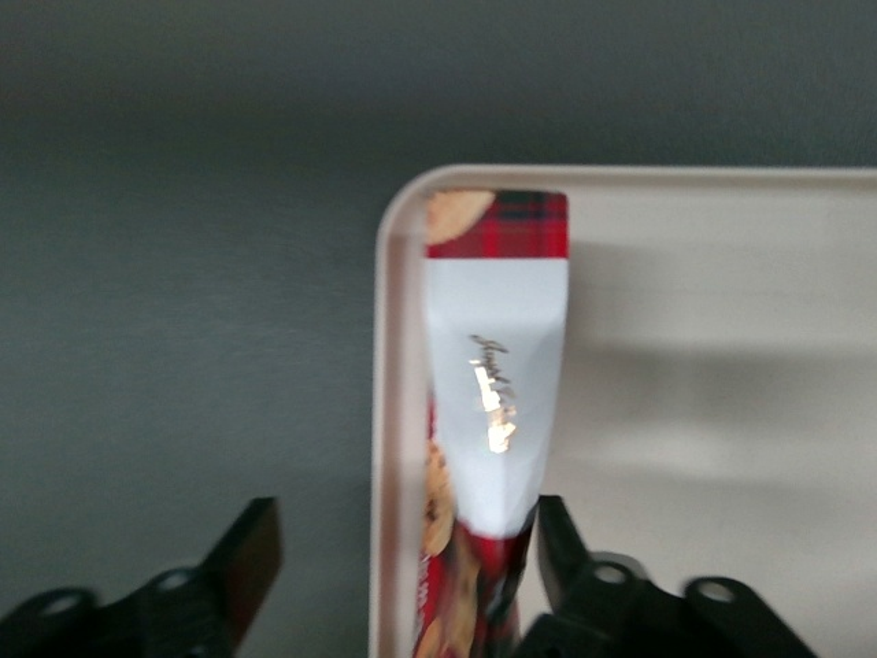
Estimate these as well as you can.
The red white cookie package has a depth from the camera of 5.6 inches.
